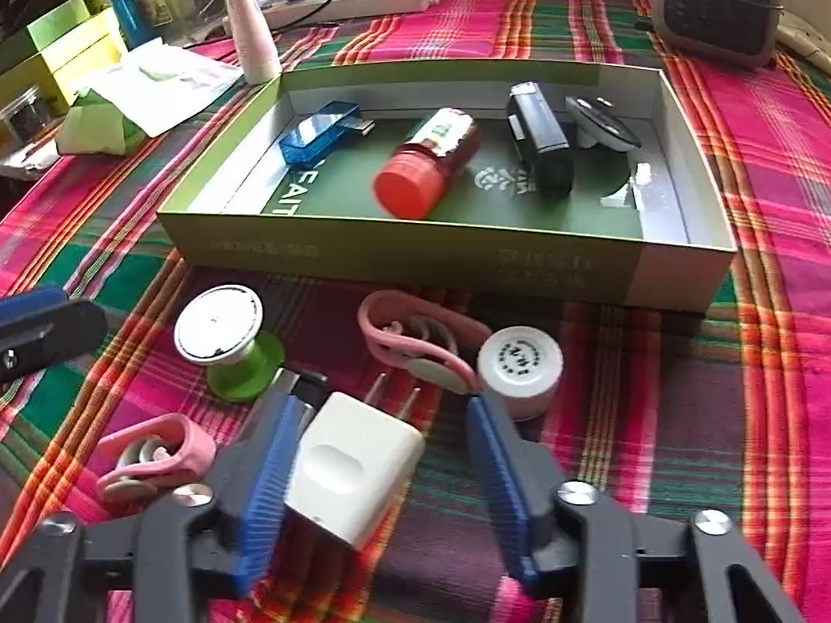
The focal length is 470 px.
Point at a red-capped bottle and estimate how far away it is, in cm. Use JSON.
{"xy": [414, 180], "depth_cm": 19.2}
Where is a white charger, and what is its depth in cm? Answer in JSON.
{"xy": [359, 454], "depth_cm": 13.0}
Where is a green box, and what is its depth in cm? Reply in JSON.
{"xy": [657, 243], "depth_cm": 13.8}
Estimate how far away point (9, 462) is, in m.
0.166
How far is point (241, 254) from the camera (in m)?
0.205
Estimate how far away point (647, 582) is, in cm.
6.3
